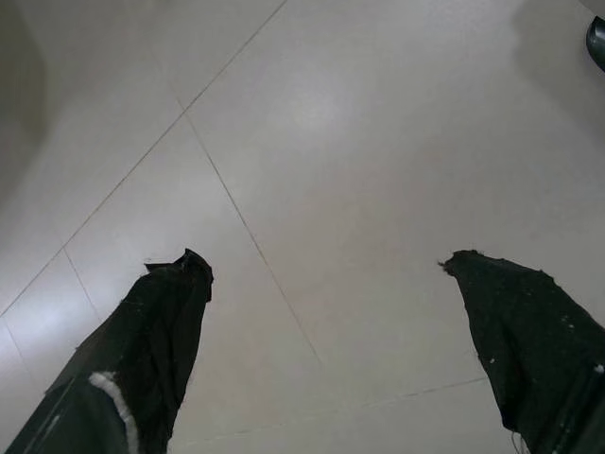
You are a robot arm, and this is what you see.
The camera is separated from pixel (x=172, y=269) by 8.9 centimeters.
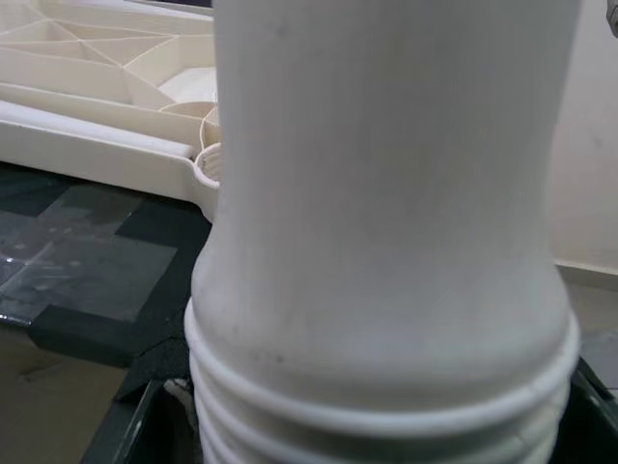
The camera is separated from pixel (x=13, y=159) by 26.1 centimeters.
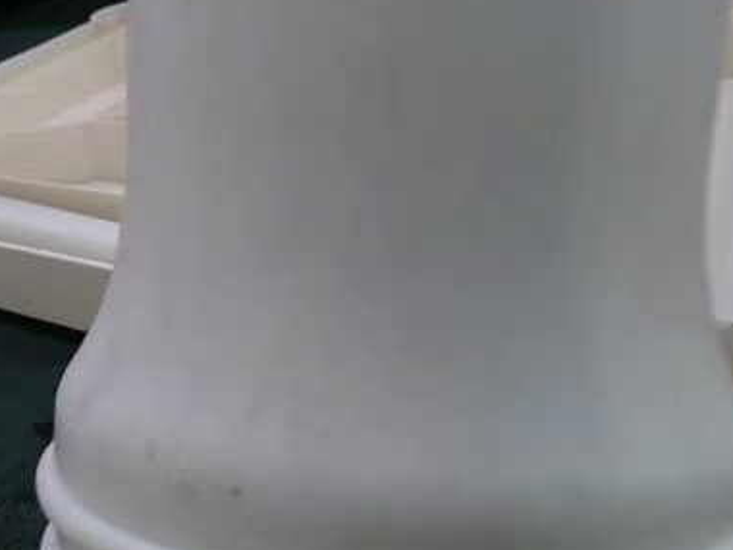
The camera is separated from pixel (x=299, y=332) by 5.6 centimeters.
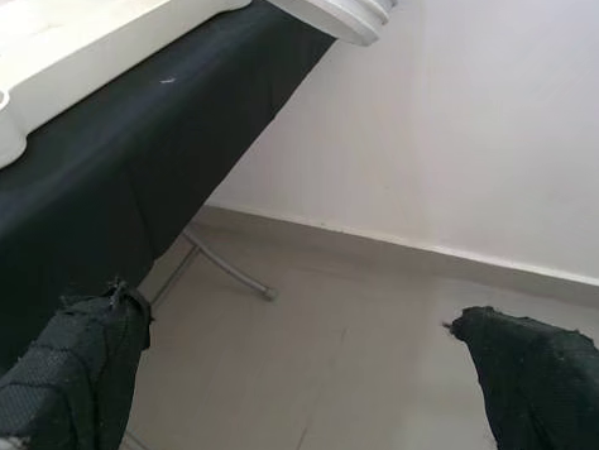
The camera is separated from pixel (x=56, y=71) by 36.0 centimeters.
